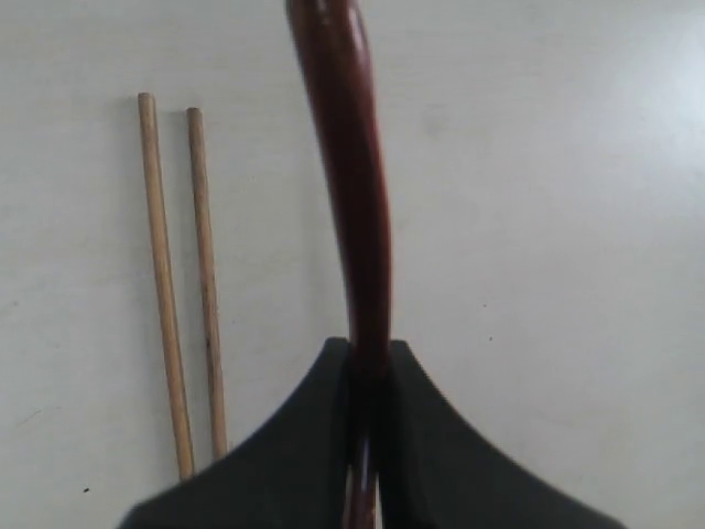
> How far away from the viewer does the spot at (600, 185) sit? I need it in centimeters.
~36.5 cm
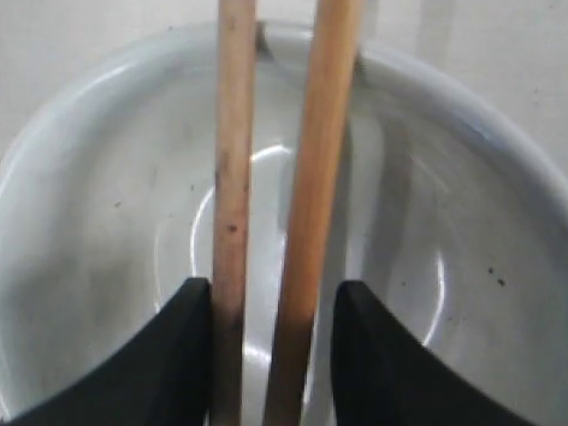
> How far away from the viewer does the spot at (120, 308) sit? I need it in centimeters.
~16.4 cm
